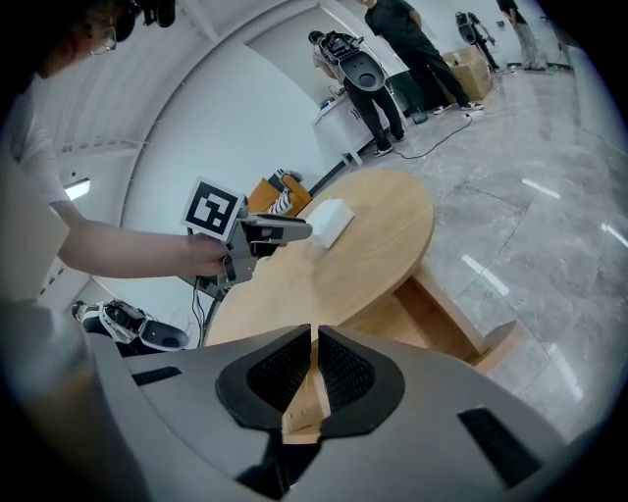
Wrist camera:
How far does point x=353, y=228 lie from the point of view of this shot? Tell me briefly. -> Depth: 11.6 in.
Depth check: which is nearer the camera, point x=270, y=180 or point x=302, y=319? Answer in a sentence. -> Pretty sure it's point x=302, y=319.
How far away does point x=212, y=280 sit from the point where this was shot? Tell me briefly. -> 89.4 in from the camera.
